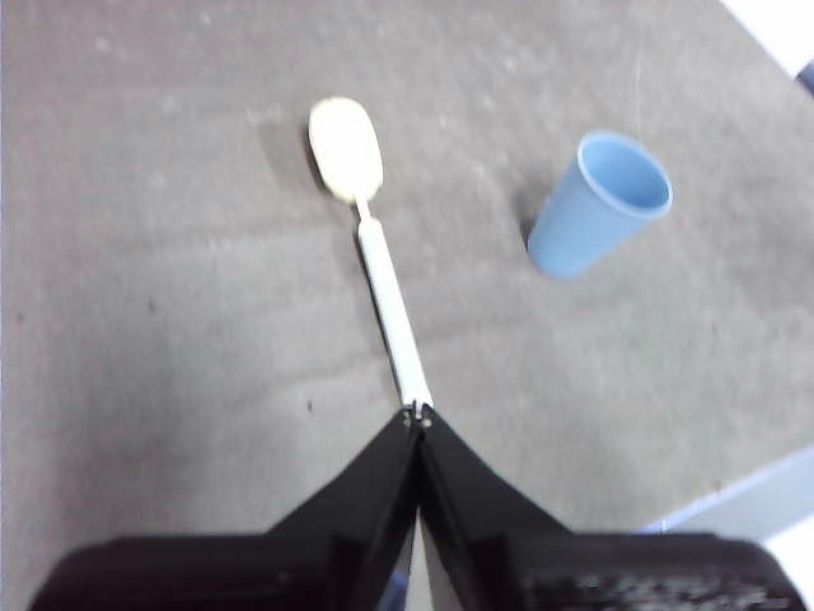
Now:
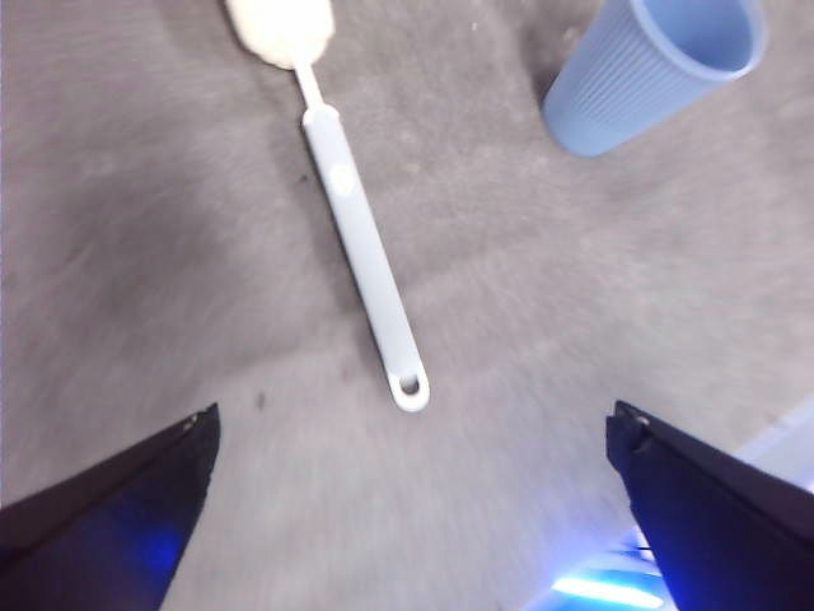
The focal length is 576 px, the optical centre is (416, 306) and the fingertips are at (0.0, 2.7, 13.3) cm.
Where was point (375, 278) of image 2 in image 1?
[399, 334]
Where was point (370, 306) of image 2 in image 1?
[393, 352]
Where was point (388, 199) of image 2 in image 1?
[412, 288]
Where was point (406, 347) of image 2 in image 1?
[417, 382]
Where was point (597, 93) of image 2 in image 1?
[562, 229]
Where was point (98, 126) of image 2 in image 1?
[221, 223]
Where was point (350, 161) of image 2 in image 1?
[387, 257]
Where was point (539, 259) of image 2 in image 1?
[521, 341]
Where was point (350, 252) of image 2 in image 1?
[382, 316]
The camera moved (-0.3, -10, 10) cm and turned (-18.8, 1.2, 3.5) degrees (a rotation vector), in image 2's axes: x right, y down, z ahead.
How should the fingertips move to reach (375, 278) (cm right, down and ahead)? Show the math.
Same point in image 1: (399, 334)
Lens distortion: small
Corrected for the turn = (399, 334) rotated by (18.8, -1.2, -3.5) degrees = (382, 142)
Parallax in y = 142 - 278 = -136 px
Pixels from centre = 142 - 306 = -164 px
Depth = (focal length * move down - pixels from centre * move ahead) / parallax = (576 * (-10) - (-164) * 10) / (-136) = (-5760 - (-1640)) / (-136) = -4120 / (-136) = 30.3 cm
Right of the camera = (x - centre x) * depth / focal length = (375 - 416) * 30.3 / 576 = -2.2 cm
Down from the camera = (y - centre y) * depth / focal length = (278 - 306) * 30.3 / 576 = -1.5 cm
From the fingertips = (right, down, depth) - fingertips = (-2.2, -1.5, 30.3) - (0.0, 2.7, 13.3) = (-2.2, -4.2, 17.0) cm
Between the fingers? no
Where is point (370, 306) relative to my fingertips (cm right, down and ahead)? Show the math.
Same point in image 1: (393, 352)
Lens distortion: small
Corrected for the turn = (393, 352) rotated by (18.8, -1.2, -3.5) degrees = (377, 162)
Parallax in y = 162 - 306 = -144 px
Pixels from centre = 162 - 306 = -144 px
Depth = (focal length * move down - pixels from centre * move ahead) / parallax = (576 * (-10) - (-144) * 10) / (-144) = (-5760 - (-1440)) / (-144) = -4320 / (-144) = 30.0 cm
Right of the camera = (x - centre x) * depth / focal length = (370 - 416) * 30.0 / 576 = -2.4 cm
Down from the camera = (y - centre y) * depth / focal length = (306 - 306) * 30.0 / 576 = 0.0 cm
From the fingertips = (right, down, depth) - fingertips = (-2.4, 0.0, 30.0) - (0.0, 2.7, 13.3) = (-2.4, -2.7, 16.7) cm
Between the fingers? no
